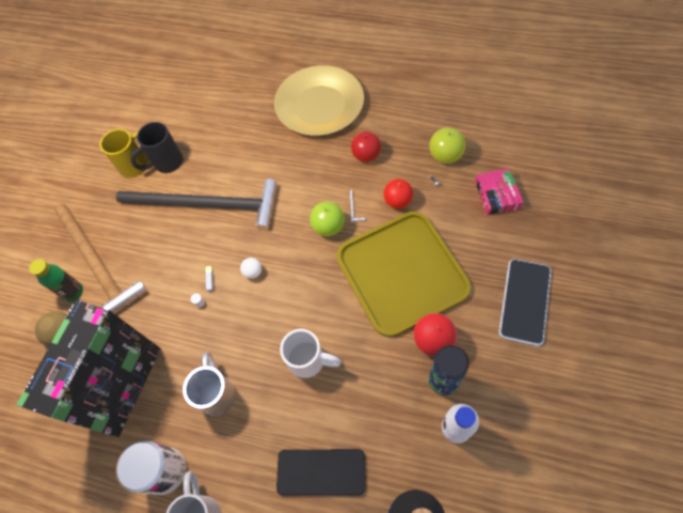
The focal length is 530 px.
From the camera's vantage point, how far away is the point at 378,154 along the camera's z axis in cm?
112.2

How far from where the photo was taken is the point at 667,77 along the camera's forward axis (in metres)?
1.190

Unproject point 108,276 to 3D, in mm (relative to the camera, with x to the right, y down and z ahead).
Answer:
(-462, 39, 1051)

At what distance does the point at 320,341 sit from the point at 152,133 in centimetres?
58.4

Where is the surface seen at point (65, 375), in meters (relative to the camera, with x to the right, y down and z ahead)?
(-0.400, 0.172, 0.768)

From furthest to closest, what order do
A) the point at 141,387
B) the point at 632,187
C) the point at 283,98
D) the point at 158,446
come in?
the point at 283,98
the point at 632,187
the point at 141,387
the point at 158,446

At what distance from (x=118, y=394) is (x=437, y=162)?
763 millimetres

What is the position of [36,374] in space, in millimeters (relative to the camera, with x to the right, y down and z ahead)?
(-444, 172, 772)

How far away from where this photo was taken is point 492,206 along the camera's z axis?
1.050 m

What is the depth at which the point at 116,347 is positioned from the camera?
2.805 feet

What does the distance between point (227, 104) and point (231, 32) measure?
0.778ft

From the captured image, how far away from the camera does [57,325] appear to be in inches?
38.16

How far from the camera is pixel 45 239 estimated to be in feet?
3.686

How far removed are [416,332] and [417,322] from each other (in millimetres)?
23

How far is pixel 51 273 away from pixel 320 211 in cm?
50.9

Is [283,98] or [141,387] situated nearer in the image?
[141,387]

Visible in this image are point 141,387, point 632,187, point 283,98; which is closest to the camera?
point 141,387

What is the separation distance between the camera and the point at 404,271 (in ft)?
3.371

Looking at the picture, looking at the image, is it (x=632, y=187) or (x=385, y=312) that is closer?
(x=385, y=312)

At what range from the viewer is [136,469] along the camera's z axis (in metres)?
0.802

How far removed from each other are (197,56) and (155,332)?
719mm

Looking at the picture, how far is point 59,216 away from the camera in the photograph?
1.121 metres
